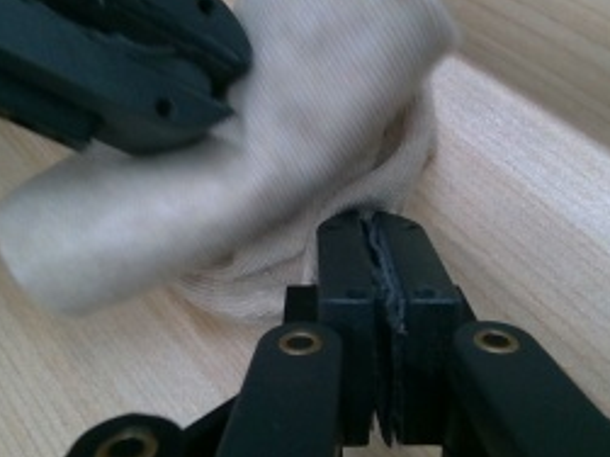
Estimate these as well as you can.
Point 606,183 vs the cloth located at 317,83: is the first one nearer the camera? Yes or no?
no
